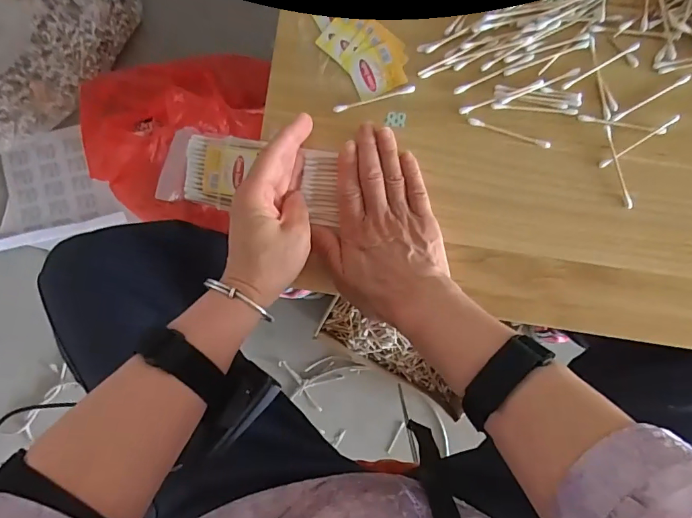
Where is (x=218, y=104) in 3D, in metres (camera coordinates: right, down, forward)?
(-0.211, -0.255, 0.734)

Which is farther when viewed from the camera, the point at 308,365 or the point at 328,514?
the point at 308,365

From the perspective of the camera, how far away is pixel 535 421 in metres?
0.264

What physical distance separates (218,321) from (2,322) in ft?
2.911

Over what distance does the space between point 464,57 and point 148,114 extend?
581 mm

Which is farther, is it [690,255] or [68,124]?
[68,124]

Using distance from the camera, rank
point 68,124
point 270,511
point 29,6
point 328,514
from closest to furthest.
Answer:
point 328,514 → point 270,511 → point 29,6 → point 68,124

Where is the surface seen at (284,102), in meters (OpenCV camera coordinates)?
(-0.054, -0.138, 0.391)

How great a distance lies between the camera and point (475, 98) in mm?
383

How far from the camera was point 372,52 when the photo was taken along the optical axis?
1.273ft

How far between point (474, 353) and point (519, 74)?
243 millimetres

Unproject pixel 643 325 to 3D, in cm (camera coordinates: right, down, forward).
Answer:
(25.5, 5.7, 38.2)

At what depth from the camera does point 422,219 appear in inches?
14.57

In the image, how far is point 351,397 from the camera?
967mm

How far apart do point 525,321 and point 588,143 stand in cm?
16.3

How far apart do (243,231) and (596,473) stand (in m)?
0.264

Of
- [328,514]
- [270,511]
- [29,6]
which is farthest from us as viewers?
[29,6]

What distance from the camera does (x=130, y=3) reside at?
0.865m

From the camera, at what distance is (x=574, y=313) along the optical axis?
386mm

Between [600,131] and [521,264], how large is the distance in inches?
5.13

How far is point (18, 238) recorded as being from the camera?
2.967 feet

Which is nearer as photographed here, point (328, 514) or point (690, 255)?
point (328, 514)

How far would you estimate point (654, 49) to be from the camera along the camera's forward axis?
37.3 centimetres
